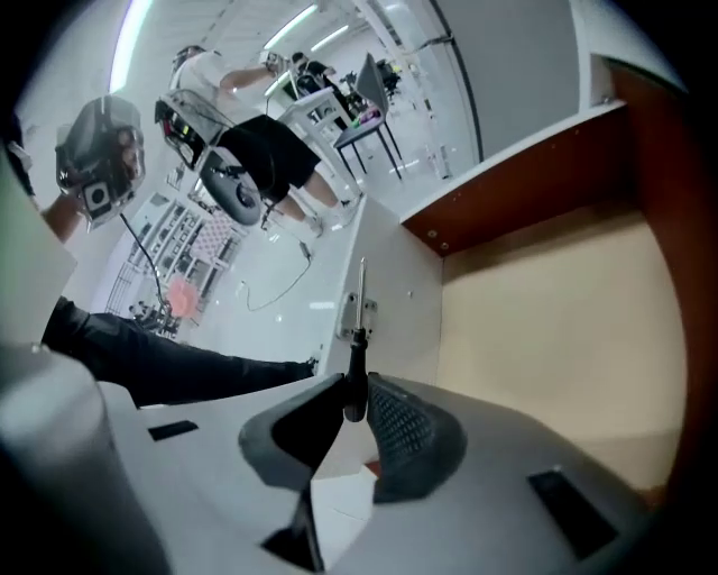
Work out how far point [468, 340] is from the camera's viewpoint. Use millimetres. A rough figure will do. Approximately 185 millimetres.
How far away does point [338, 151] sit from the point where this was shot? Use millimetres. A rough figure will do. Approximately 910 millimetres.
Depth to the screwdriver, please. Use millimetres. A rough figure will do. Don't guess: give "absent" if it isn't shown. Approximately 85 millimetres.
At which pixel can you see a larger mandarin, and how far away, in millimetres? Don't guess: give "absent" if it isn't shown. absent
